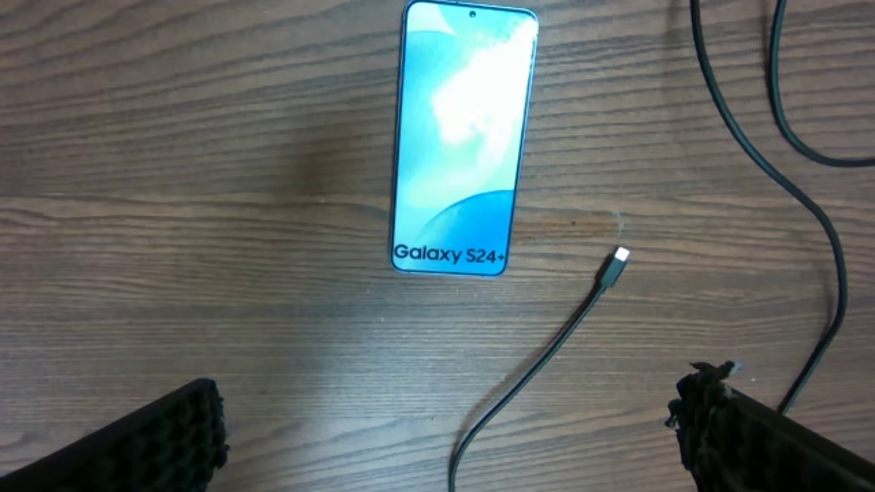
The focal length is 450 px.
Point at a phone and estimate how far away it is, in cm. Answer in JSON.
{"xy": [469, 43], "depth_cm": 24.8}
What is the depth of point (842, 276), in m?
0.303
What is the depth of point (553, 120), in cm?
27.2
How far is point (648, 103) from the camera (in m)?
0.274
